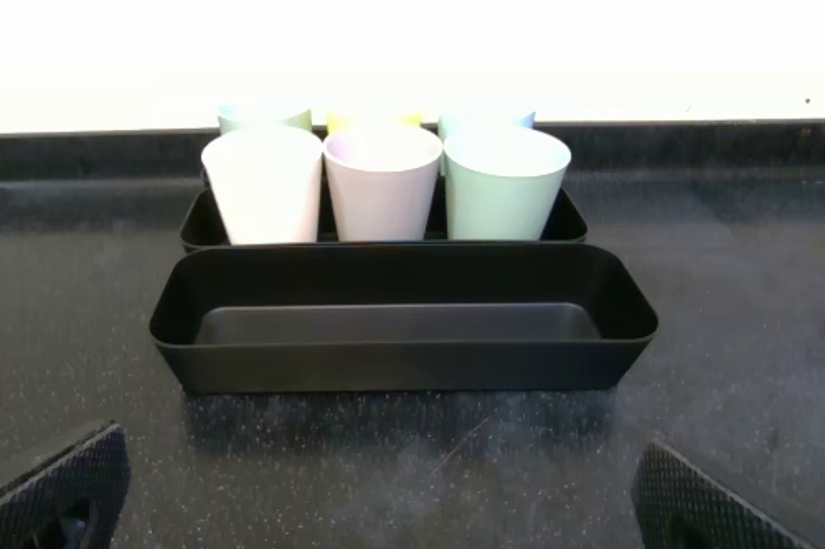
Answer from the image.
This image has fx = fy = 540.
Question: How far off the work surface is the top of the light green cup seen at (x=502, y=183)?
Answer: 3.6in

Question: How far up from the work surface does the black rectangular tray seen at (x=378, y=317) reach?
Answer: 1.7in

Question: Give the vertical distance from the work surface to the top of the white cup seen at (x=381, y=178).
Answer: 3.5in

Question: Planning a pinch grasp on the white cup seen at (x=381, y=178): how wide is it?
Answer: 2.6in

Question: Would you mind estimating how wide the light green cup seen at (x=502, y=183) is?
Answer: 2.6in

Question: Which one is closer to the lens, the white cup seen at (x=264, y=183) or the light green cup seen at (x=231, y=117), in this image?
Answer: the white cup

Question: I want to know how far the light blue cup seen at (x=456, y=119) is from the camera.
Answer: 15.2in

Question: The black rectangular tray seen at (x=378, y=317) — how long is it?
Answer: 10.4in

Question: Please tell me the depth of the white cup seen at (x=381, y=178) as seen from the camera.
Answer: 12.3in

